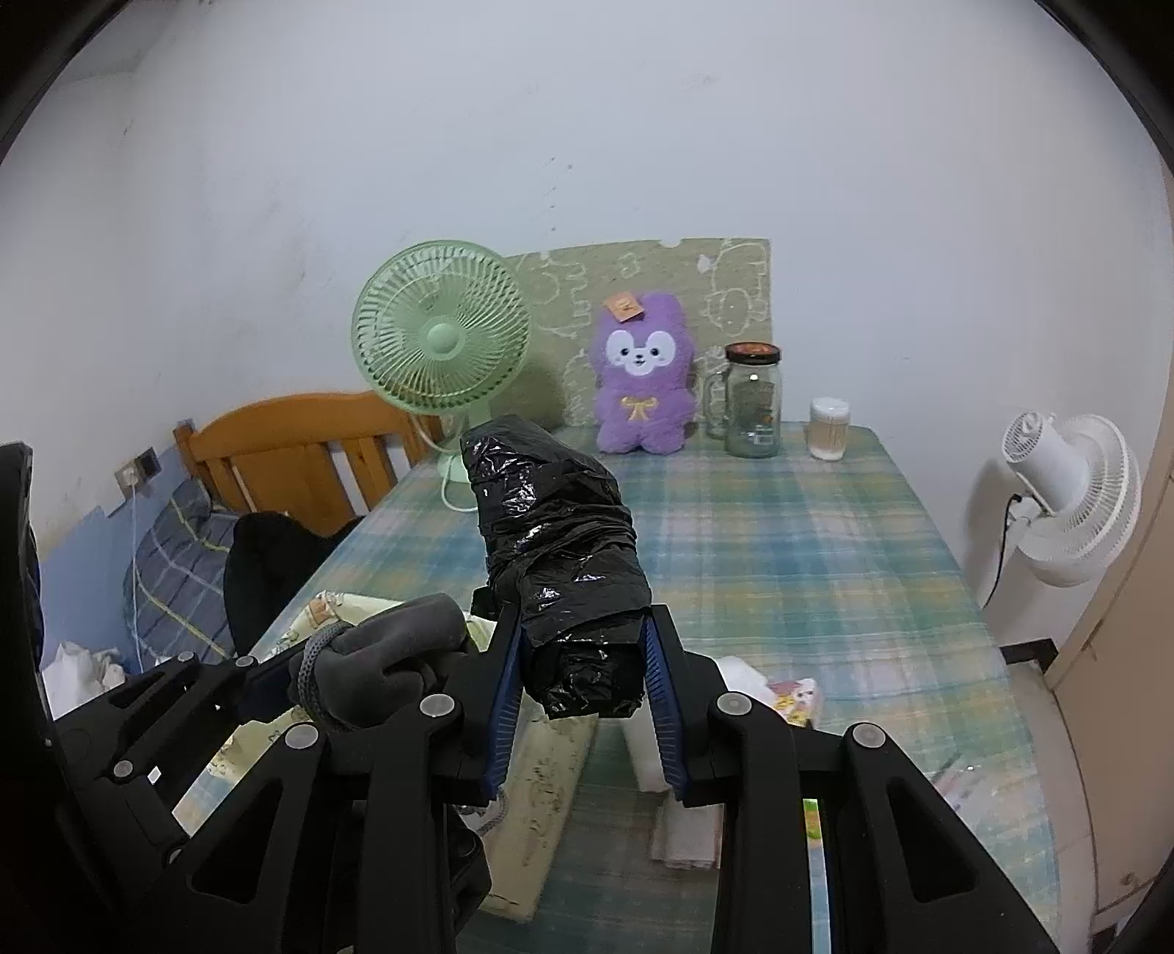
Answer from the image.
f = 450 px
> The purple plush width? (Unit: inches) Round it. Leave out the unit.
5
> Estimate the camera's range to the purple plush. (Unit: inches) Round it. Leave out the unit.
22
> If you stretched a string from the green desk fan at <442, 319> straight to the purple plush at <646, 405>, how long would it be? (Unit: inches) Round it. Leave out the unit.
11
